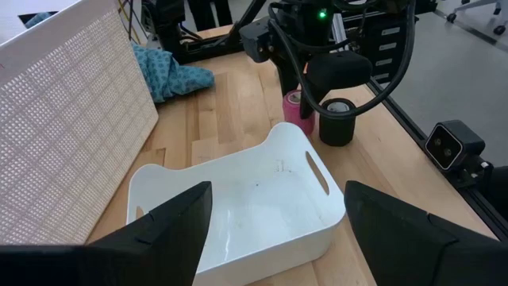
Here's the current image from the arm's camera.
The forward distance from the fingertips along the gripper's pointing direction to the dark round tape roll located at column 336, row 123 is 0.24 m.
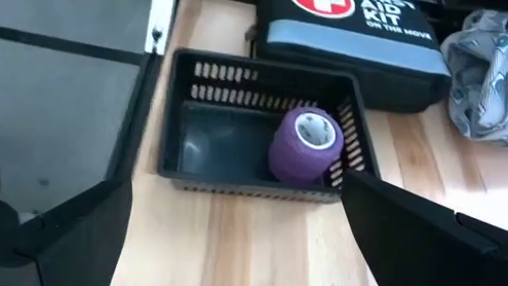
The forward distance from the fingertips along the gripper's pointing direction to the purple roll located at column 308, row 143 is 0.12 m.
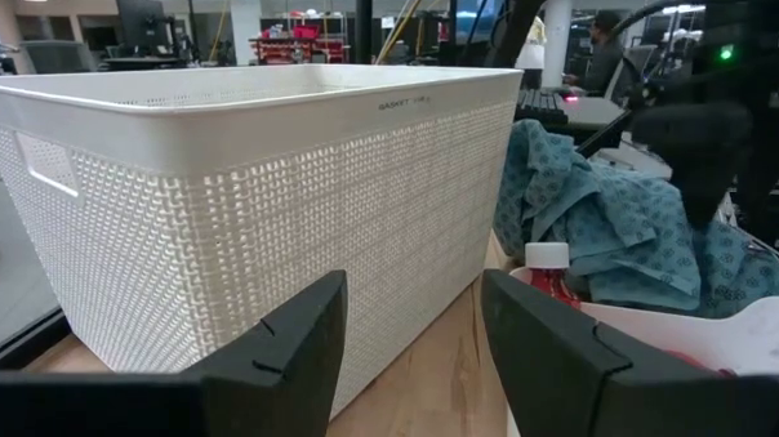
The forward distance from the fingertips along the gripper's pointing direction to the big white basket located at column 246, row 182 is 0.07 m.
